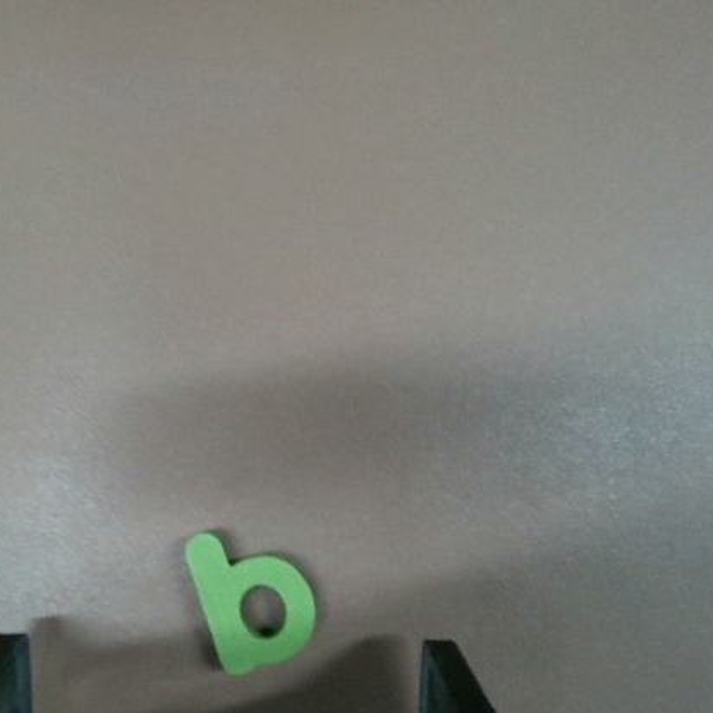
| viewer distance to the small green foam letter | 15 cm |
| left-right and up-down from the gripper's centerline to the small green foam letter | 0 cm to the left; 3 cm up |
